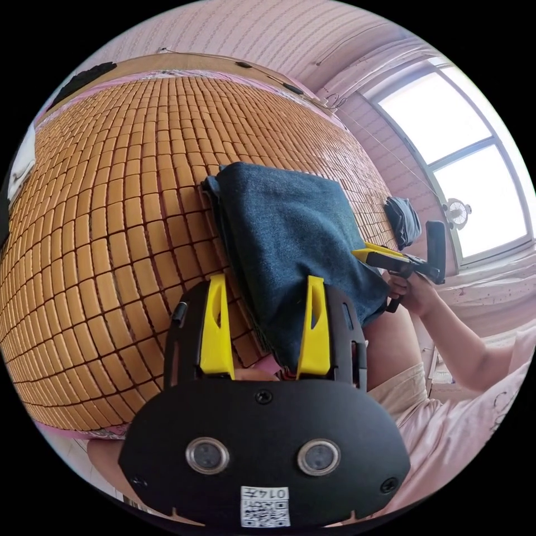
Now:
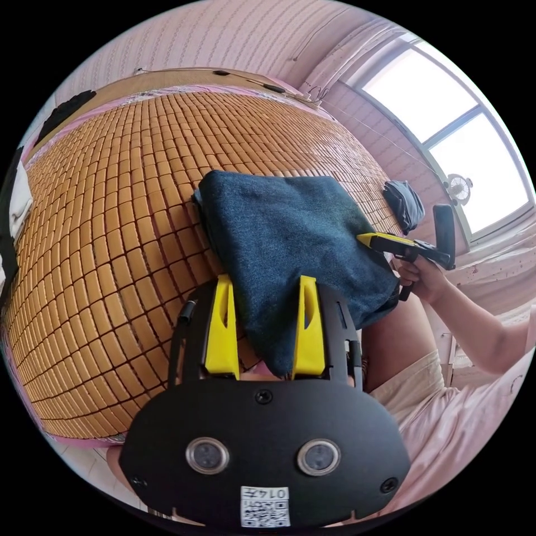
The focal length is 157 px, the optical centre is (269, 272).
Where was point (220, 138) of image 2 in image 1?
[238, 127]
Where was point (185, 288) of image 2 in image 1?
[189, 276]
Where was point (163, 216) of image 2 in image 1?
[172, 196]
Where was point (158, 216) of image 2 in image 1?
[167, 194]
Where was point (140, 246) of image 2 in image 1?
[143, 224]
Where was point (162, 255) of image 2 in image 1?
[167, 237]
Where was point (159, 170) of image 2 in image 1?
[173, 148]
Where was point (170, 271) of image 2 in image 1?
[173, 255]
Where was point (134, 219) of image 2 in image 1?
[140, 194]
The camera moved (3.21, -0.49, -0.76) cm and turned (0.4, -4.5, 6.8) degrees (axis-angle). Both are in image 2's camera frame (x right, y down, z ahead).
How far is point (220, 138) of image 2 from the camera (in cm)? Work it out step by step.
In image 1: (238, 127)
Lens distortion: too large to triangulate
Estimated depth ~ 33.3 cm
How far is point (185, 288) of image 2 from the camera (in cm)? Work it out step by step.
In image 1: (189, 276)
Lens distortion: too large to triangulate
Estimated depth ~ 21.1 cm
